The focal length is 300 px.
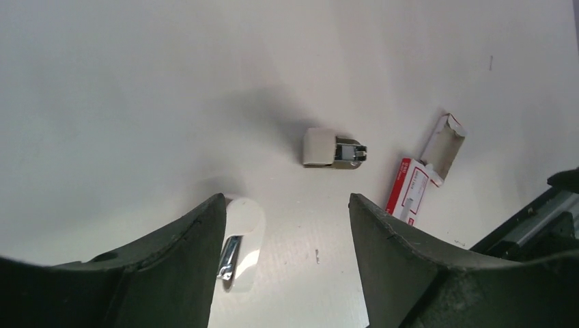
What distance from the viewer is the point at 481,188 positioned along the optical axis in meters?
0.38

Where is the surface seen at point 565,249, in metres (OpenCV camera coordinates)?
(0.391, 0.119, 0.418)

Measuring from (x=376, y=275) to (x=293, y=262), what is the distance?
146mm

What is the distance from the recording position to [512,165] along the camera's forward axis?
16.46 inches

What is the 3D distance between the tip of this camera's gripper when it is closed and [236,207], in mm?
54

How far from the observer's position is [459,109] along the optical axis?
0.36 metres

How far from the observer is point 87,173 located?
6.82 inches

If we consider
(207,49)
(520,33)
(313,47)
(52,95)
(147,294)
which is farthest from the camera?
(520,33)

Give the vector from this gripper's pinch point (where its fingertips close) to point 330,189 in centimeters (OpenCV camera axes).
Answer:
(3.6, 0.3, 11.1)

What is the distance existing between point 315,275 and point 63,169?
0.20m

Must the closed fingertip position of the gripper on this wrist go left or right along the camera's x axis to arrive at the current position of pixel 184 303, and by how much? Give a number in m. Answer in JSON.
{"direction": "left", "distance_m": 0.031}

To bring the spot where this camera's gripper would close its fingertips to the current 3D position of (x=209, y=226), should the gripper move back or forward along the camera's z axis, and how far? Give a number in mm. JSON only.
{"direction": "back", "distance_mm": 32}

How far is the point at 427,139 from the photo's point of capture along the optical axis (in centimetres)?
32.5

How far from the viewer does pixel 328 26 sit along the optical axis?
0.26 metres

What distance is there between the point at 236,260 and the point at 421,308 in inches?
5.69

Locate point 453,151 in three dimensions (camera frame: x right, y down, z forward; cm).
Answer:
(18.6, -1.8, 33.8)

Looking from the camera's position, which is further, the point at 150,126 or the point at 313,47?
the point at 313,47

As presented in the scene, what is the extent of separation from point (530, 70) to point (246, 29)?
0.46 m

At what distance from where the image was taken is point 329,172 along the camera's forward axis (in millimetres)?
260

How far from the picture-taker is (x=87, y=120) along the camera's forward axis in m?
0.17

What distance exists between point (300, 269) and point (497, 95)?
1.193 feet

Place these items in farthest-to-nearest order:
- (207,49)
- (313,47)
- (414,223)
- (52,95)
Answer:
(414,223), (313,47), (207,49), (52,95)

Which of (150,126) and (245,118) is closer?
(150,126)

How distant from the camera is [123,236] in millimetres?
182

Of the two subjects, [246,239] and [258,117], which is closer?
[246,239]

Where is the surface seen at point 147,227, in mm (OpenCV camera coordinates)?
(-93, 40, 189)

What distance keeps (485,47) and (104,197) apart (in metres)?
0.46
